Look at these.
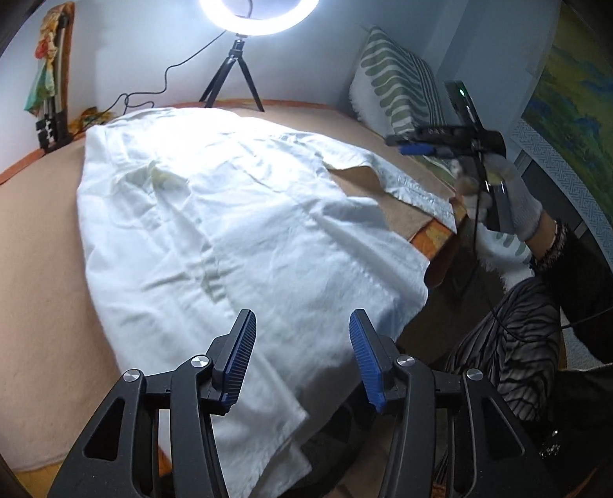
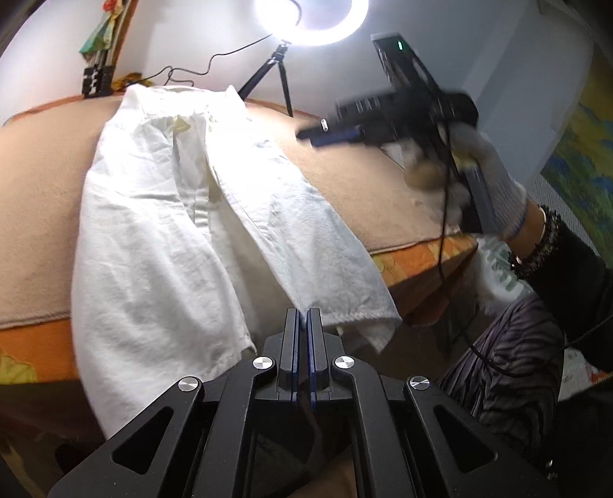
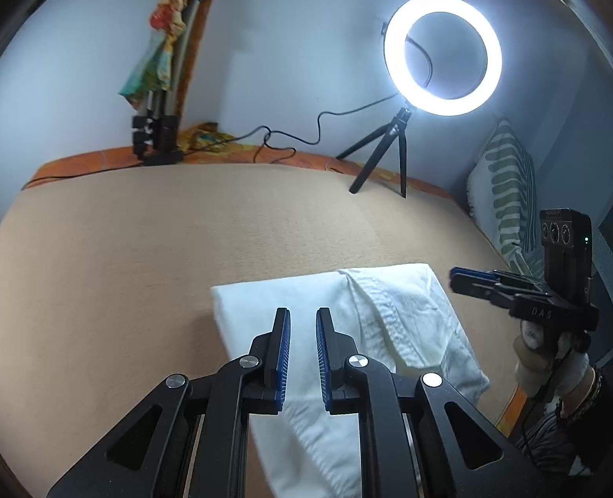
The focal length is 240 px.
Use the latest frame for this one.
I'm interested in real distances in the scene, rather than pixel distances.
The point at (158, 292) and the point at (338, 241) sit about 0.223 metres from each other.
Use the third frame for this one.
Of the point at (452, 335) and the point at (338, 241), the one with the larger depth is the point at (338, 241).
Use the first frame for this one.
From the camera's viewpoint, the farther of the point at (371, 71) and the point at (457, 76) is the point at (457, 76).
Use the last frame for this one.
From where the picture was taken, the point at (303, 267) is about 0.262 metres away.
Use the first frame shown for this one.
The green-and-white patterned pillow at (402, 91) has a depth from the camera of 0.680 metres.
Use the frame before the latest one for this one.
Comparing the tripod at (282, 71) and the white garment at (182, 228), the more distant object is the tripod.
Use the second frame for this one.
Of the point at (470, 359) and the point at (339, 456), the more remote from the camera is the point at (339, 456).
